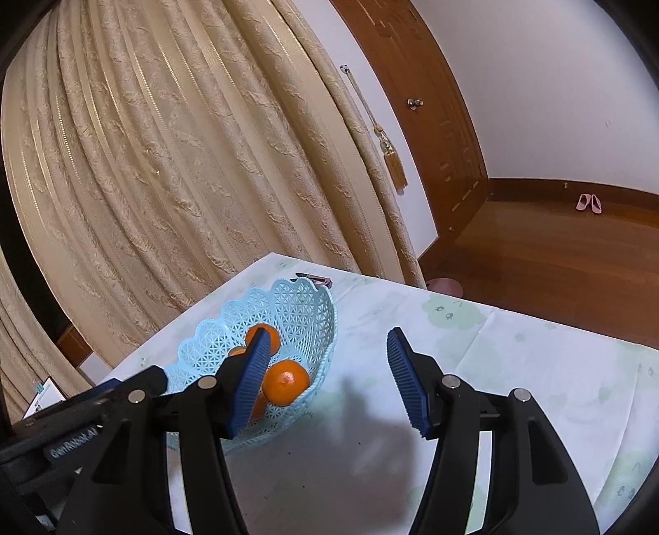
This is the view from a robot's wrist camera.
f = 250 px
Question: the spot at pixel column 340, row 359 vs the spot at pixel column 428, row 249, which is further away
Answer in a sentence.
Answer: The more distant is the spot at pixel column 428, row 249.

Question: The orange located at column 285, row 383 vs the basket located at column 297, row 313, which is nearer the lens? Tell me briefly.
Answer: Looks like the orange.

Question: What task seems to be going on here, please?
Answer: Possibly picking up or placing fruit

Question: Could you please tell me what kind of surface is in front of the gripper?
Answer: It is a table covered with a pale cloth that has a faint green pattern.

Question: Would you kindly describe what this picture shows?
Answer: A black gripper with blue fingertip pads reaches over a cloth-covered table holding a light blue basket of orange fruit, with beige curtains, a wooden door and a pair of pink slippers on a wooden floor in the background.

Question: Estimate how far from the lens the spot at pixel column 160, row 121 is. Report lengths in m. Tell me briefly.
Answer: Estimated at 0.543 meters.

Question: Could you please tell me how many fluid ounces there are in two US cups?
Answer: There are 16 US fluid ounces in two US cups.

